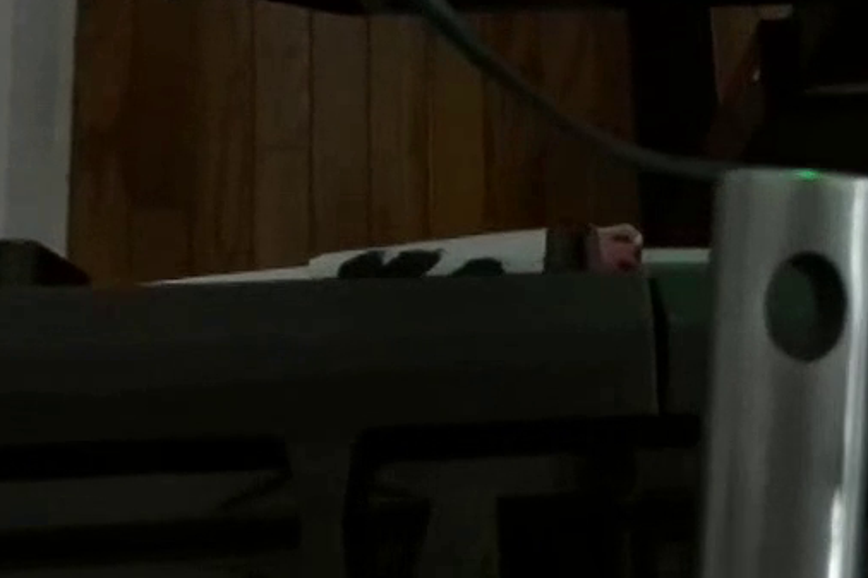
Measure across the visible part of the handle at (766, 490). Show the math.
Physical size ≈ 2.2 cm
Opposite edges: (702, 487), (865, 495)
Size in the image = √((865 − 702)² + (495 − 487)²) = 163 px
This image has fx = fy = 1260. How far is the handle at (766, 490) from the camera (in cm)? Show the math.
Distance = focal length × physical size ÷ size in the image = 1260 × 2.2 ÷ 163 = 17.0 cm
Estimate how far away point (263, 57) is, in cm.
133.4
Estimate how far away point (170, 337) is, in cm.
26.6
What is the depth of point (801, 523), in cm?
17.0
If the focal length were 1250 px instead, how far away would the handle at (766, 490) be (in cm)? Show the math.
Distance = focal length × physical size ÷ size in the image = 1250 × 2.2 ÷ 163 = 16.9 cm
